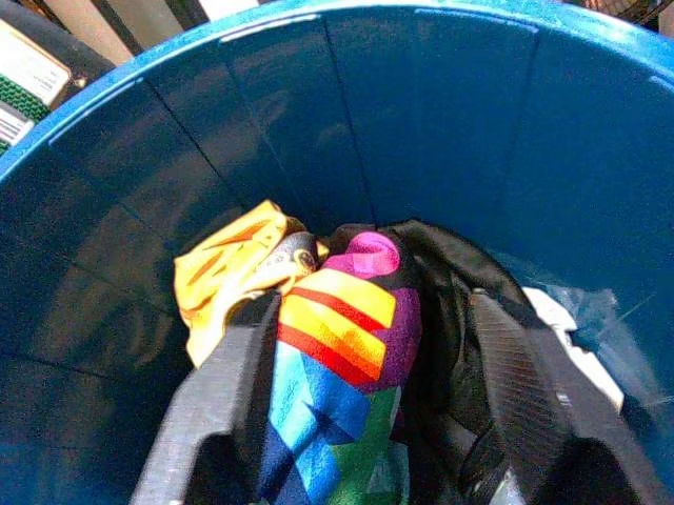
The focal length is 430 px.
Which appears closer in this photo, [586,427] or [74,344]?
[586,427]

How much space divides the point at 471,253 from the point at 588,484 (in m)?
0.191

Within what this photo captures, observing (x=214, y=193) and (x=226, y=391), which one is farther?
(x=214, y=193)

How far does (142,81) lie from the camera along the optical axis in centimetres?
19.3

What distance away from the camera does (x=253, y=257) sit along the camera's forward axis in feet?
0.788

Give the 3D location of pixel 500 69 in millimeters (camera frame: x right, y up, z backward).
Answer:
(63, 69, -164)

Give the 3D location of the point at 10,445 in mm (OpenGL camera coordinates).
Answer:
(-144, -87, -186)

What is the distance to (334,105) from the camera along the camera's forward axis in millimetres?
220

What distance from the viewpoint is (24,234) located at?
0.193 metres

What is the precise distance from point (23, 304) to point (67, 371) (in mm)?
45

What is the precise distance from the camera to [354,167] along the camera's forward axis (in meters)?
0.255

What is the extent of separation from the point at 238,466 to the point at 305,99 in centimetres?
18.4

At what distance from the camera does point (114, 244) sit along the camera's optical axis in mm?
234

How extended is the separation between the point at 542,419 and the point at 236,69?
0.191 m

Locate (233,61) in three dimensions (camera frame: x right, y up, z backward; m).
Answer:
(-0.049, 0.087, -0.198)

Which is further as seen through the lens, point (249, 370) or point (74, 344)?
point (74, 344)

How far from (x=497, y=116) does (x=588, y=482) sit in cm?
15.0

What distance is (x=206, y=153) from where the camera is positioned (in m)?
0.234

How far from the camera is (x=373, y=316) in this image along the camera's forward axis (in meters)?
0.187

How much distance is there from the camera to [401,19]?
171 millimetres

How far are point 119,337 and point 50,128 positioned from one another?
0.124m
